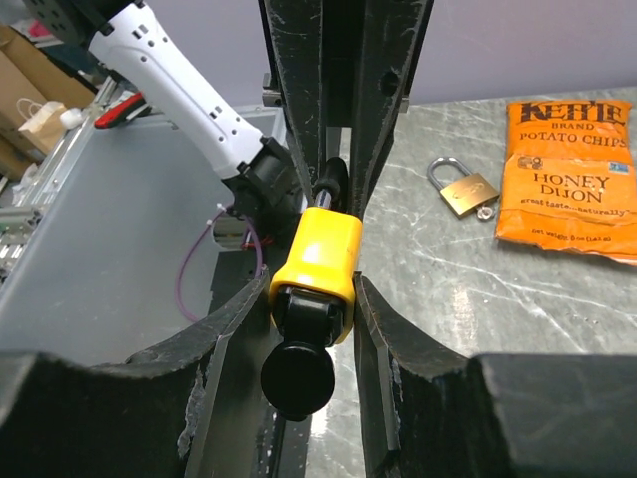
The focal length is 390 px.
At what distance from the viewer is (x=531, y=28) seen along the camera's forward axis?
0.60 m

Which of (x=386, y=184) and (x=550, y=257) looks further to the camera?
(x=386, y=184)

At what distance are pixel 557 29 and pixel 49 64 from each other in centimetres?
221.3

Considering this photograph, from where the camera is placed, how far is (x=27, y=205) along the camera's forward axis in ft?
2.46

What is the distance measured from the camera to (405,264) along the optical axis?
53.0cm

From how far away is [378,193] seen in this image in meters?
0.61

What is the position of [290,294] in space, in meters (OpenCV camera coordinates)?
(-0.009, 0.017, 0.123)

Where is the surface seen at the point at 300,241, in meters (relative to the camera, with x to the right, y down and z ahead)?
(-0.006, 0.001, 0.136)

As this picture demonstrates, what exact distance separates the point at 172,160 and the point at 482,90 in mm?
584

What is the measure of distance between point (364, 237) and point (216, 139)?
0.800ft

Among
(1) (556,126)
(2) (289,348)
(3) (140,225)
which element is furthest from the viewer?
(3) (140,225)

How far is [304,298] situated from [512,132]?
0.58 m

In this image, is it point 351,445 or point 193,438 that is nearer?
point 193,438

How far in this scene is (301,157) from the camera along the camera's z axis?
0.556ft

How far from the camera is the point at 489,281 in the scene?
493mm

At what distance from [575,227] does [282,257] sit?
1.273 feet

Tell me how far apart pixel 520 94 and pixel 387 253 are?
0.41 metres

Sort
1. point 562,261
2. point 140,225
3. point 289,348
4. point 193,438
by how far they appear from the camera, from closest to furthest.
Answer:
point 193,438
point 289,348
point 562,261
point 140,225

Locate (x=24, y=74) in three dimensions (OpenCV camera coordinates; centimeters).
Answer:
(-148.0, -82.8, 198.0)

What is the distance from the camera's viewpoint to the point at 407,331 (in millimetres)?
92

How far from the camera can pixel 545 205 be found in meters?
0.51

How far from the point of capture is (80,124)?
0.87 metres
